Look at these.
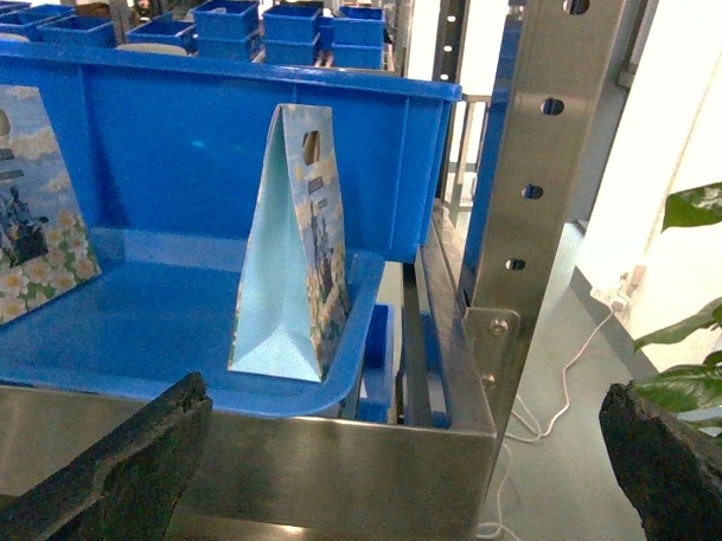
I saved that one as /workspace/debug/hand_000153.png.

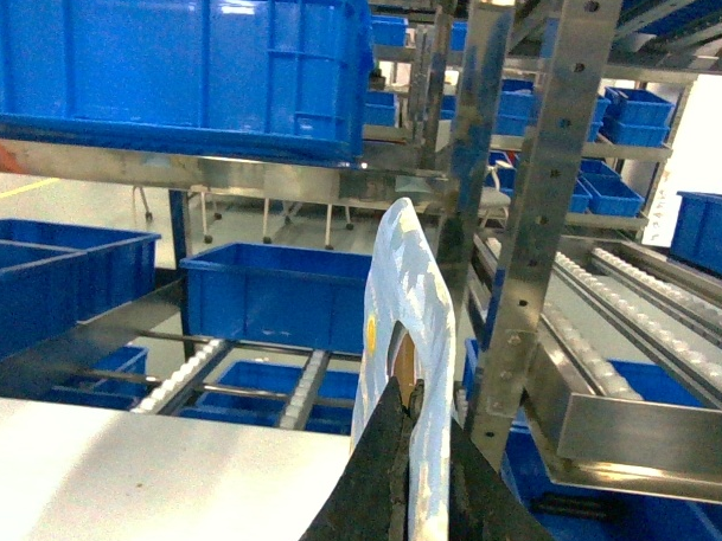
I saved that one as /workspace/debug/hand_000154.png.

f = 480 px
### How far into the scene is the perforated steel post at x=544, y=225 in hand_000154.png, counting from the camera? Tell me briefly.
Approximately 512 mm.

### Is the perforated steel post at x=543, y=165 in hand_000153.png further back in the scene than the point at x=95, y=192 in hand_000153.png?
no

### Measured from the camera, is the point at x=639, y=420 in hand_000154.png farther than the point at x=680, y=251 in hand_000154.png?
no

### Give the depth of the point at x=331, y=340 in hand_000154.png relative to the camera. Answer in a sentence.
The depth is 1041 mm.

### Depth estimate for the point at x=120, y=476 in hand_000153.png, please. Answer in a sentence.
Its depth is about 70 mm.

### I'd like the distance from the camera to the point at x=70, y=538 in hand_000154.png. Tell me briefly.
Looks like 448 mm.

